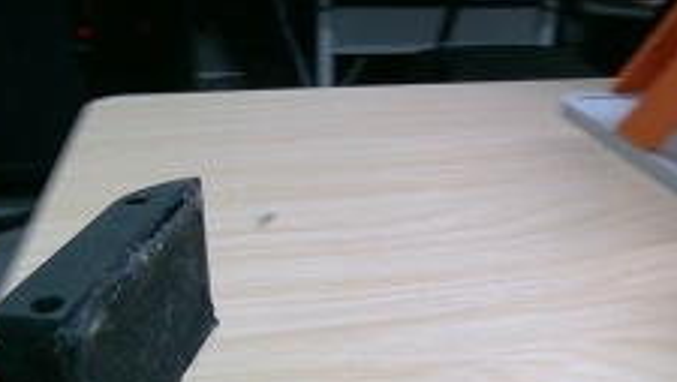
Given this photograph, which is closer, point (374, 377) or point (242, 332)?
point (374, 377)

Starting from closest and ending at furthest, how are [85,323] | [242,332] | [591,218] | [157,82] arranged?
[85,323] → [242,332] → [591,218] → [157,82]

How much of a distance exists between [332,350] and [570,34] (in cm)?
213.3

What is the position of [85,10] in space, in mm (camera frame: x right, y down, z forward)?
(-696, -503, 1884)

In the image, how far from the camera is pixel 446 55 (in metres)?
1.215

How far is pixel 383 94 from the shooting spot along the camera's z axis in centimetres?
53.4

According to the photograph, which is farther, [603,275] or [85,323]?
[603,275]

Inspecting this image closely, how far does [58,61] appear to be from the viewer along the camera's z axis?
1.583m

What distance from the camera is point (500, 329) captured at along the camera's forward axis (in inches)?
10.21

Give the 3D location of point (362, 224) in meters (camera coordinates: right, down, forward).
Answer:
(0.013, 0.017, 0.339)

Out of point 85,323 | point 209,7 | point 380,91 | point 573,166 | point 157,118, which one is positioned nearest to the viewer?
point 85,323

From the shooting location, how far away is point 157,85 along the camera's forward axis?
6.179ft

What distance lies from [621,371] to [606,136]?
240mm

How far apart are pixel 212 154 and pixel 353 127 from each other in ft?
0.339

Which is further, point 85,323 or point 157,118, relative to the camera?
point 157,118

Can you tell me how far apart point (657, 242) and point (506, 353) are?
0.421 ft

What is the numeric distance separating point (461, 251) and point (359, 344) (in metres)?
0.085

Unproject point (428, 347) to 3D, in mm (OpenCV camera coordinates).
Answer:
(35, 60, 250)

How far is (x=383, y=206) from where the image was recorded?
0.357 m

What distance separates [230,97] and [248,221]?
0.208 meters

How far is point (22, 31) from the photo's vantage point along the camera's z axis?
154.2cm

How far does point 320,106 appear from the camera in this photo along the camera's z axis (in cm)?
50.7

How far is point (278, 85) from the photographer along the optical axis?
2.364 meters
